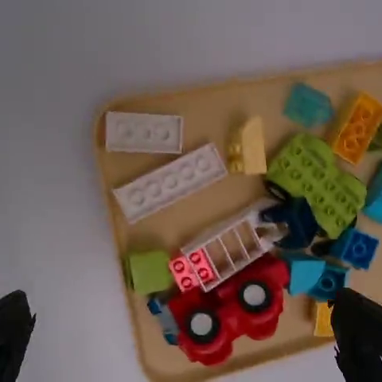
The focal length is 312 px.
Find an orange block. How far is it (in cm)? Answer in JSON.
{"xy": [358, 126], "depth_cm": 29.5}
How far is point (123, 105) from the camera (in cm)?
27.4
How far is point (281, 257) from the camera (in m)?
0.29
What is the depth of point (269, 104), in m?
0.30
